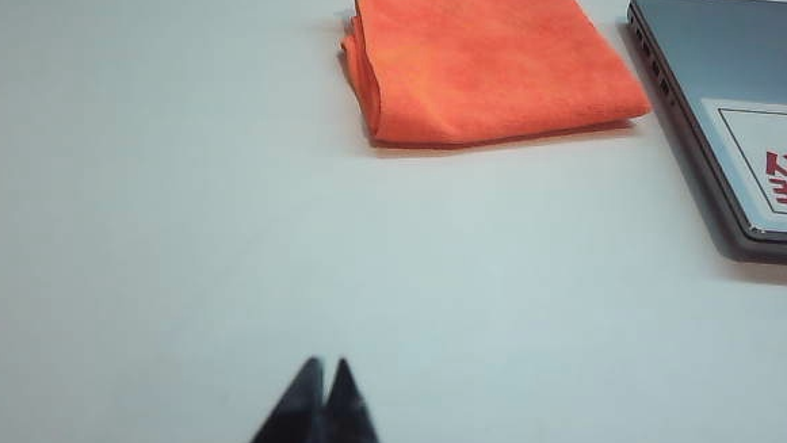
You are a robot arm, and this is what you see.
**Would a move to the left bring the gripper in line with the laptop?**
No

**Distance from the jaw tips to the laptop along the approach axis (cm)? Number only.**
28.0

